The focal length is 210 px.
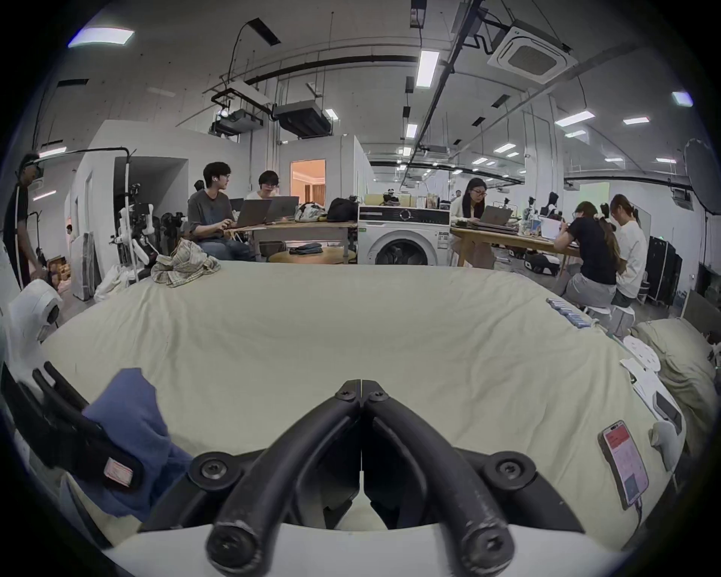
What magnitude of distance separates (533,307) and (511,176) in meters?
8.33

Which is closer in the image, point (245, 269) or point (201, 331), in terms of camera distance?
point (201, 331)

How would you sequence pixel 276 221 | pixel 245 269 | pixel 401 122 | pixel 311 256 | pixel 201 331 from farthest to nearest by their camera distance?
pixel 401 122, pixel 311 256, pixel 276 221, pixel 245 269, pixel 201 331

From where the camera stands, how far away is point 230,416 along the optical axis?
0.22 metres

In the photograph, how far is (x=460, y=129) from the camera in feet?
19.74

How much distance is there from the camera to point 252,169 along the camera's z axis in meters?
4.96

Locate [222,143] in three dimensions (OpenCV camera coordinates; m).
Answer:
(-3.578, -3.775, 3.948)

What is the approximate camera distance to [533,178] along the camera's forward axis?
4195 mm

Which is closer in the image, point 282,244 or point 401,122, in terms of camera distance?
point 282,244

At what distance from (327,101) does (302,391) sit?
7823 millimetres

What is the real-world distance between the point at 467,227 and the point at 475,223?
6.3cm

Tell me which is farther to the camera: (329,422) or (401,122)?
(401,122)

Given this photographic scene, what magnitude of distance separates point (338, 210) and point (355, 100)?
7.18 meters

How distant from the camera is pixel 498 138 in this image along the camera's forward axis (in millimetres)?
5118

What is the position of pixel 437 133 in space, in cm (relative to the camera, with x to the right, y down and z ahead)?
(288.2, -580.2, 626.0)

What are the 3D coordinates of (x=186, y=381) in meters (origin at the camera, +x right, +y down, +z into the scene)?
(-0.289, 0.154, 0.255)

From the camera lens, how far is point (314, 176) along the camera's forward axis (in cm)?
588.6

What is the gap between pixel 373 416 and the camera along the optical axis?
0.242 feet

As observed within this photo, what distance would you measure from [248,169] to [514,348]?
6.86 m

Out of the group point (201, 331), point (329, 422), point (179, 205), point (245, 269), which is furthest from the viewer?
point (179, 205)

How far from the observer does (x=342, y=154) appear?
530.3 centimetres

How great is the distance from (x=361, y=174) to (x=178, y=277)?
677.9 centimetres

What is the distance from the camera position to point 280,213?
161.7cm
